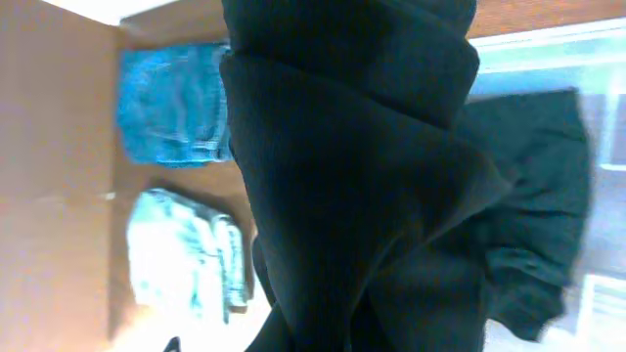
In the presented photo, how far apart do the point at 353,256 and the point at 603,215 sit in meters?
0.34

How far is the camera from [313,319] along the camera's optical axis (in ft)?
0.23

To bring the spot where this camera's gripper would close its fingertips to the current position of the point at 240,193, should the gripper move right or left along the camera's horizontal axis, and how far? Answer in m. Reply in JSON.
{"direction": "left", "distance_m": 0.120}

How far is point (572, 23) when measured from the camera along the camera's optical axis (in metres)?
0.30

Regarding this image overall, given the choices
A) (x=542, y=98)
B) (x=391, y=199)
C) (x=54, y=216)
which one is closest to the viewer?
(x=391, y=199)

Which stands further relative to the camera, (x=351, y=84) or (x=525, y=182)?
(x=525, y=182)

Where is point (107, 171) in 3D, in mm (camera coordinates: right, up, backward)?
(-500, 8, -776)

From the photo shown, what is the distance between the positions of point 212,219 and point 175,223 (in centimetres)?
11.0

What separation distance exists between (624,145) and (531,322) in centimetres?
18.5

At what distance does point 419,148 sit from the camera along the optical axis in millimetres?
118

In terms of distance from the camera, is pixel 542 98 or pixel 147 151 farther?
pixel 147 151

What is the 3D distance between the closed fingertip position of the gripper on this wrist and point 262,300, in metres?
0.47

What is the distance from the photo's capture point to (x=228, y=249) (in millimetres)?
532

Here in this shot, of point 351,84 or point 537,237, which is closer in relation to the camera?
point 351,84

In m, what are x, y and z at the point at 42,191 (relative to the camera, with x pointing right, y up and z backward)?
(-0.575, -0.035, -0.675)

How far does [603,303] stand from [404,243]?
32.3cm

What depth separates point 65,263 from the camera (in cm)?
72.0

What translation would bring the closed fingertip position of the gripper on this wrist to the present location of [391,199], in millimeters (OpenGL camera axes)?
(27, 27, -8)

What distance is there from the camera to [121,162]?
0.75 metres

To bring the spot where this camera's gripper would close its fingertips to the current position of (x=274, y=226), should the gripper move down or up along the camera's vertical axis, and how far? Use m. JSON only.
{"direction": "up", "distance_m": 0.020}

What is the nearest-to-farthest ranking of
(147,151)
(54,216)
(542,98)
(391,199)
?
(391,199)
(542,98)
(147,151)
(54,216)

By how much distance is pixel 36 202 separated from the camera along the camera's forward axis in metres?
0.67

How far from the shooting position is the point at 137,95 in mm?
633

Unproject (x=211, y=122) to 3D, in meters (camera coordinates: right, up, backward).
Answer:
(-0.158, 0.084, -0.510)

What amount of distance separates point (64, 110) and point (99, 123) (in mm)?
74

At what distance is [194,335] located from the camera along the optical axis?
0.61 metres

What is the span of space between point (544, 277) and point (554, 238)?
3.7 centimetres
